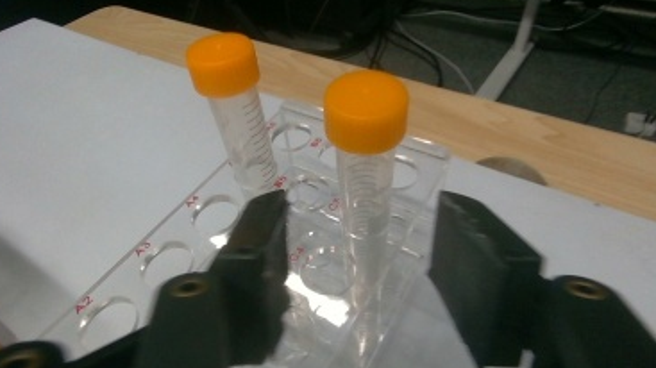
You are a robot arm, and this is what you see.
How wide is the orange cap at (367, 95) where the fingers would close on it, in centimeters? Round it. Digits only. 2
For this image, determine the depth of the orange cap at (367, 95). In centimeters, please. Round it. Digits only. 9
